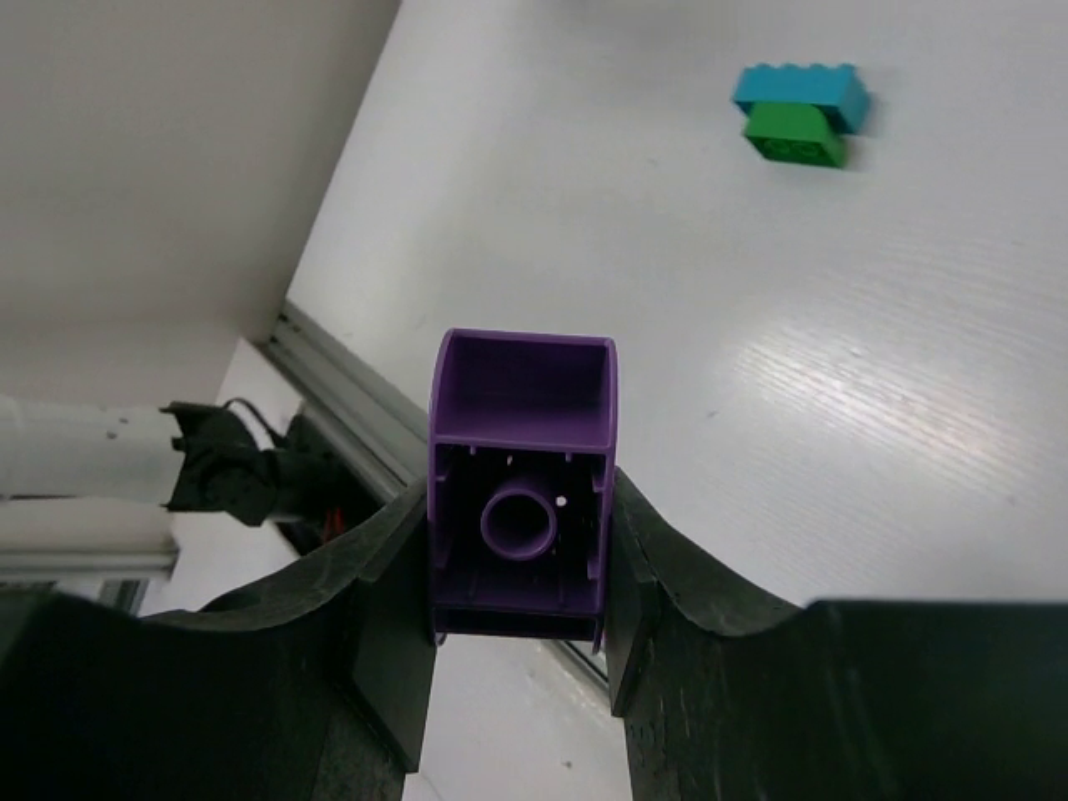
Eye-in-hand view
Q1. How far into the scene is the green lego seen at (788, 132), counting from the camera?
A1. 13.2 inches

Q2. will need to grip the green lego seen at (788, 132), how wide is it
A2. 1.2 inches

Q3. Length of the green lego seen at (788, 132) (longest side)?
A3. 1.9 inches

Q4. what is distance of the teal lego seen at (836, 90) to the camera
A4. 12.7 inches

